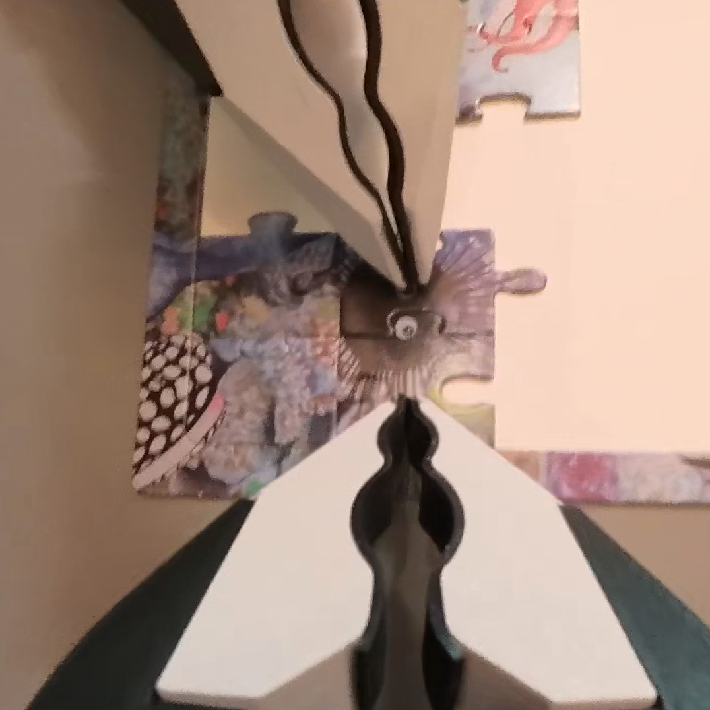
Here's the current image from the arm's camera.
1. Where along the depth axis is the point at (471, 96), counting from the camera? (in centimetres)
about 18.2 cm
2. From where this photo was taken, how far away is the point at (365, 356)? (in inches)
about 6.4 in
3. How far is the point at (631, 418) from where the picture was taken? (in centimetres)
about 14.2 cm
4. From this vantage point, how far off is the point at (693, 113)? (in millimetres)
about 166 mm
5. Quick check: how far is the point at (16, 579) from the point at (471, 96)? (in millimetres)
about 205 mm
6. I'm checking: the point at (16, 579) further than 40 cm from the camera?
no
